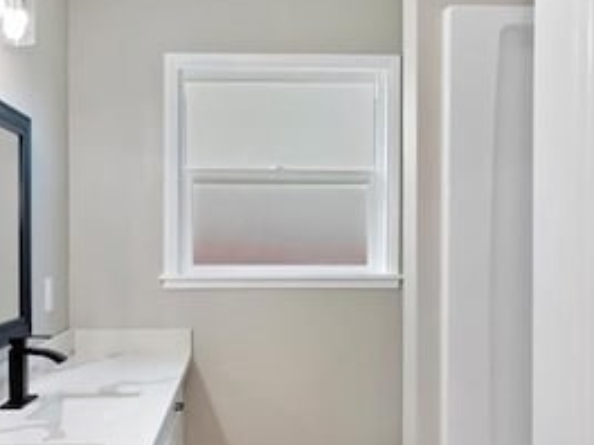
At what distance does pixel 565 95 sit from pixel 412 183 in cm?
103

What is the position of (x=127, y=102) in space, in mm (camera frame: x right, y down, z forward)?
(-738, -516, 3049)

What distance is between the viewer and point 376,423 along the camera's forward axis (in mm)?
3056

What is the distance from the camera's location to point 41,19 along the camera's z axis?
8.60ft

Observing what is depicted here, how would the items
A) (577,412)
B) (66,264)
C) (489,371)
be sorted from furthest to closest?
(66,264)
(489,371)
(577,412)

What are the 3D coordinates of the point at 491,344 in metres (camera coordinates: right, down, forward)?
(0.47, 0.30, 1.78)

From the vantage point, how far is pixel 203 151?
3150 millimetres

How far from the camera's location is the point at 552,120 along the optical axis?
0.95 meters

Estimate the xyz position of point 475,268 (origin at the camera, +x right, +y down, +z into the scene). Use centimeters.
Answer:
(44, 12, 179)

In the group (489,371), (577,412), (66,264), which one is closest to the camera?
(577,412)

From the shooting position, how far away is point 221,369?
3.01 m

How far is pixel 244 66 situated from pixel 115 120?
601 mm

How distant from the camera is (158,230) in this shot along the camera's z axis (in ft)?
9.97

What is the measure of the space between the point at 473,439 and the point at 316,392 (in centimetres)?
134

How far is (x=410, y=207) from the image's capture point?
1.96 metres

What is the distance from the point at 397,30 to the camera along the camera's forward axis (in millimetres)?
3167

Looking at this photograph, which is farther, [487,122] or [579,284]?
[487,122]

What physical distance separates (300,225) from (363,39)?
856 millimetres

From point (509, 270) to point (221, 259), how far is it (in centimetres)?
160

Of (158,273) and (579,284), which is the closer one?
(579,284)

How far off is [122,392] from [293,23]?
175 cm

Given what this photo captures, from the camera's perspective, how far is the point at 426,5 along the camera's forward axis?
192 cm

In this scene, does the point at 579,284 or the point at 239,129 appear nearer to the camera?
the point at 579,284
